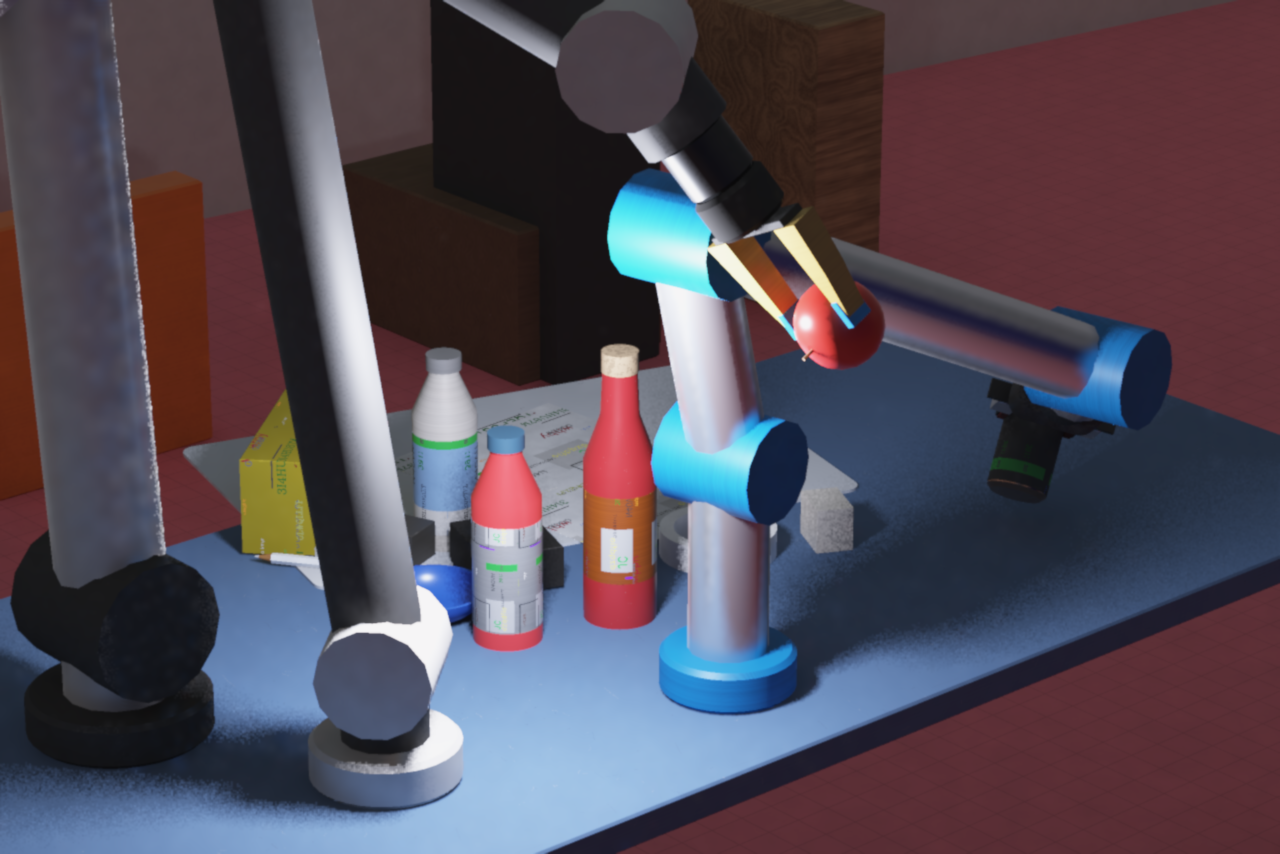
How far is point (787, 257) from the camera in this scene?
9.424 ft

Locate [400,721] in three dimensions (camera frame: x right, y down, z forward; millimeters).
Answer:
(-175, 215, 2822)

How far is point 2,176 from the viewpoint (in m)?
6.65

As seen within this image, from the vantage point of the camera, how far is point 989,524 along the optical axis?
3.35 metres

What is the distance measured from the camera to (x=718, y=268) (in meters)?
2.82

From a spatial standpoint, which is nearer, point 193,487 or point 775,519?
point 775,519

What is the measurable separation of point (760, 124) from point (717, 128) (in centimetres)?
374.1

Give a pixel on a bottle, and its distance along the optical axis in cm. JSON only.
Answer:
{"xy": [619, 503], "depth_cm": 310.0}

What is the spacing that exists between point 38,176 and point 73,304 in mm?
99

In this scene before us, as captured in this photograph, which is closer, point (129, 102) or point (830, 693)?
point (830, 693)

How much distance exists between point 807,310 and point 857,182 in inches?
145.80

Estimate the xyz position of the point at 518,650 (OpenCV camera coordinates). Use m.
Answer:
(-0.098, 0.180, 3.102)

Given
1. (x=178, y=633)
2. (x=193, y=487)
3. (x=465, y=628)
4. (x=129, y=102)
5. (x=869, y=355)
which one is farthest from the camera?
(x=129, y=102)

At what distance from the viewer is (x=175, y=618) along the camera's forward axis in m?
2.90

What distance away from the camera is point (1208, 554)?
3288 millimetres

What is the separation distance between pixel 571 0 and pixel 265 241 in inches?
11.25

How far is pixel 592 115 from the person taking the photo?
8.636ft

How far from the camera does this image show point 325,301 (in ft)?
8.94
